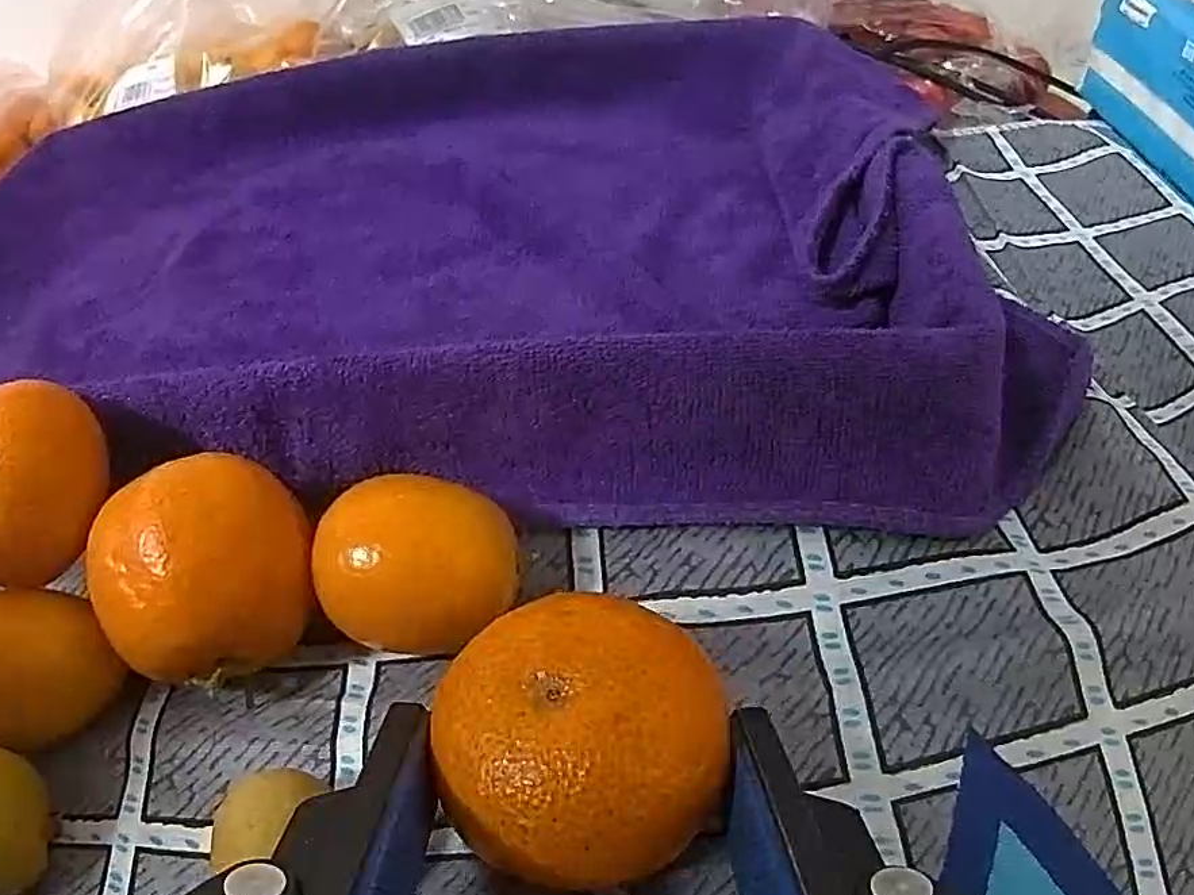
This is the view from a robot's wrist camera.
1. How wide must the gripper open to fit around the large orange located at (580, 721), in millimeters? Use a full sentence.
The breadth of the large orange located at (580, 721) is about 38 millimetres.
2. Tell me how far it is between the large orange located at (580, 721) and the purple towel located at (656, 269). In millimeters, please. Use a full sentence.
distance from the large orange located at (580, 721) to the purple towel located at (656, 269) is roughly 145 millimetres
